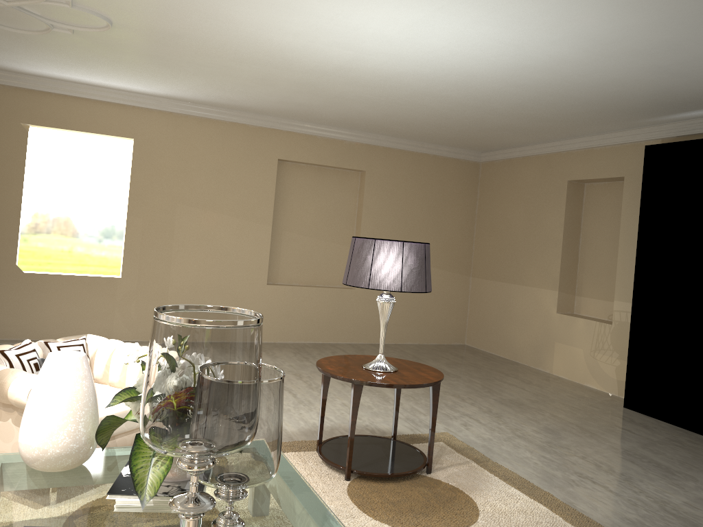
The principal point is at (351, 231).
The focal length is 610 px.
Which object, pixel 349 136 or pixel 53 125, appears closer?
pixel 53 125

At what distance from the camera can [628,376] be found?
194 inches

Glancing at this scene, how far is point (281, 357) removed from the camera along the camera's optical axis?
18.8 ft

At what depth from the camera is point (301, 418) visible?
3.90 m

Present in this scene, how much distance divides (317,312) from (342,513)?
4.09 meters

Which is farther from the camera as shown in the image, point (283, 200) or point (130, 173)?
point (283, 200)

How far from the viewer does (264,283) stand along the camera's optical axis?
6.39 metres

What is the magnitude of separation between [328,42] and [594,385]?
3.95 meters

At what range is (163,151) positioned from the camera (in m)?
5.94

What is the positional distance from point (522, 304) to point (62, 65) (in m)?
4.98

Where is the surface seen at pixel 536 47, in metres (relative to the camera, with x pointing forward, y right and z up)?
(3.49, 1.06, 1.06)

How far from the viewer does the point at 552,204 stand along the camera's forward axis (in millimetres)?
6270

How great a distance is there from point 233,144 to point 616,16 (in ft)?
13.5

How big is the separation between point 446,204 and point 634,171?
2.35 meters

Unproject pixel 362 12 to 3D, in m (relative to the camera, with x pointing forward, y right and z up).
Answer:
(3.21, 0.06, 1.15)

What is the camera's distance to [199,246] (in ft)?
20.0

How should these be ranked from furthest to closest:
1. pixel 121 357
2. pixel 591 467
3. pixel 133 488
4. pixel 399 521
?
pixel 591 467, pixel 121 357, pixel 399 521, pixel 133 488

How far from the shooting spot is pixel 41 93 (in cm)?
550

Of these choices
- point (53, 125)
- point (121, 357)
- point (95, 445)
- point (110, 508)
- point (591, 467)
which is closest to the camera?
point (95, 445)

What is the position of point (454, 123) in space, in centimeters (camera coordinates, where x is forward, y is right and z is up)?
(587, 100, 103)

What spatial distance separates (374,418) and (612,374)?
256 cm

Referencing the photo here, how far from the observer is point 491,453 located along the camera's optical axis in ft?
11.6

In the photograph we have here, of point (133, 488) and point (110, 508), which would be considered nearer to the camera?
point (133, 488)
